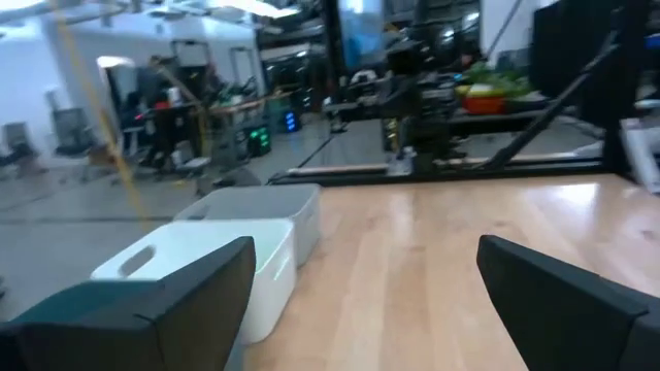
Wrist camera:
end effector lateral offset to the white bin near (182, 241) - 21.8 centimetres left
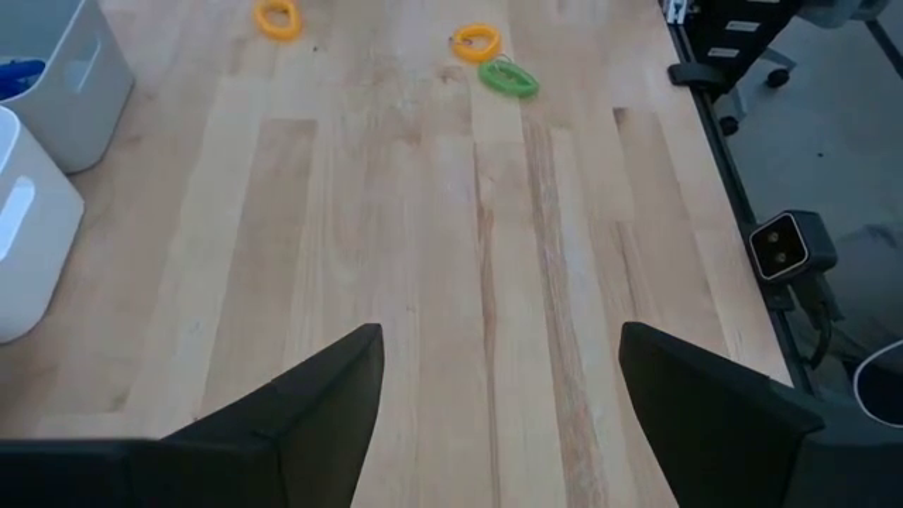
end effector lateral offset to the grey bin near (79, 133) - 29.0 centimetres left
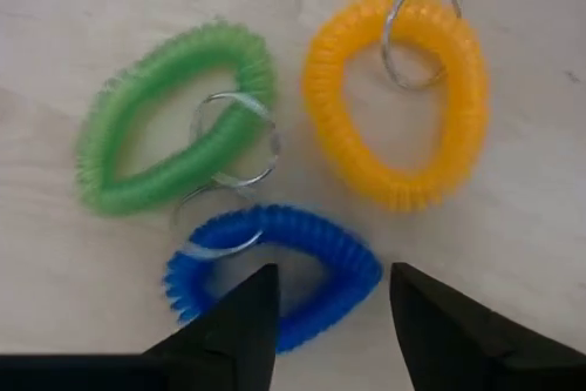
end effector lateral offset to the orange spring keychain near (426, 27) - 2.1 centimetres right
